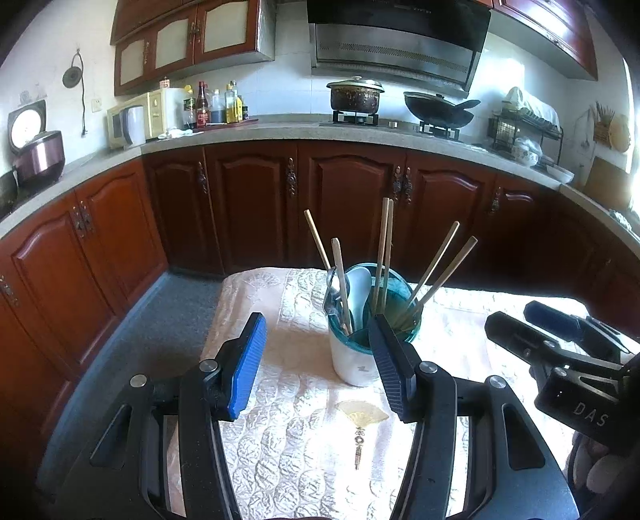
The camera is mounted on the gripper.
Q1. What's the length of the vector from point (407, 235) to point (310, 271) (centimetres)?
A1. about 64.3cm

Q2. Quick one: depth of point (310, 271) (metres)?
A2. about 0.458m

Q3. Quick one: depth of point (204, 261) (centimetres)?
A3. about 121.2cm

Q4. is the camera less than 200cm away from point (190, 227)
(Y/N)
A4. Y

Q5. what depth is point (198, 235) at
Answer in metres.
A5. about 1.118m

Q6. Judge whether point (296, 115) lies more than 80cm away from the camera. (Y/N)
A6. Y

